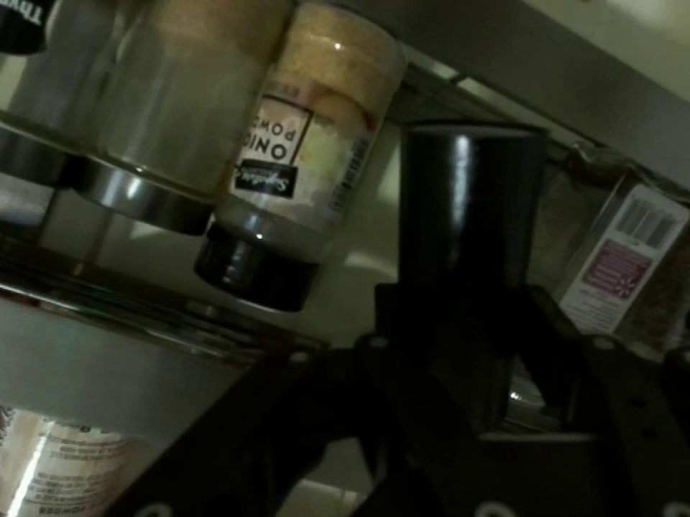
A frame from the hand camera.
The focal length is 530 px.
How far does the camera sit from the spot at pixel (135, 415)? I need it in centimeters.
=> About 13.2 cm.
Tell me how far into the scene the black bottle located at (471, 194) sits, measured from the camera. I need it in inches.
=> About 5.1 in from the camera.
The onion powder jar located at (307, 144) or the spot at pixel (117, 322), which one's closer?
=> The nearer one is the spot at pixel (117, 322).
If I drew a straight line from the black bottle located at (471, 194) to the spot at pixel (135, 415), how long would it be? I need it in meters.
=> roughly 0.100 m
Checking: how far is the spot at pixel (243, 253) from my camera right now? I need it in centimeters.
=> Approximately 17.7 cm.
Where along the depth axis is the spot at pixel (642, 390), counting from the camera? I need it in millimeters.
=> 98 mm or so.
